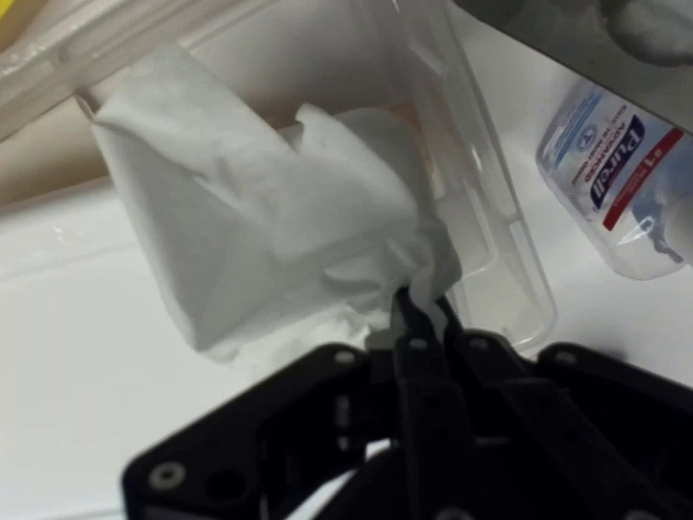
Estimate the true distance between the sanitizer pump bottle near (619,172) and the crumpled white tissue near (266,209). ~160 millimetres
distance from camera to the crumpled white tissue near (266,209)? ~171 millimetres
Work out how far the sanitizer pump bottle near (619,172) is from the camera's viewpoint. ~236 millimetres
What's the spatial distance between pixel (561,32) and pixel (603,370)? ~98 millimetres
